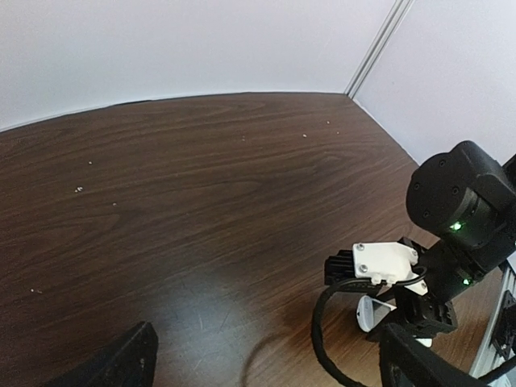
Is the remote at pixel <371, 310> at a distance of less than 40 centimeters from the tips of the gripper fingers? Reply YES or NO. -> YES
